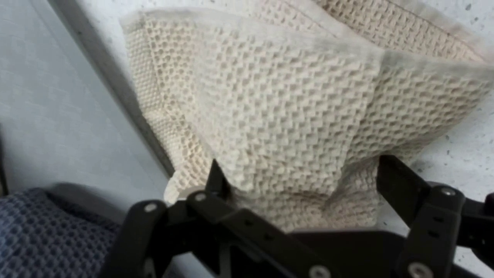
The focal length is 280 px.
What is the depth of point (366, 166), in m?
0.148
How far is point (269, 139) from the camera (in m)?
0.125
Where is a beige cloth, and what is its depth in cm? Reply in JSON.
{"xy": [302, 87], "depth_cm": 11.8}
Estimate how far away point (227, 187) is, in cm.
13.6
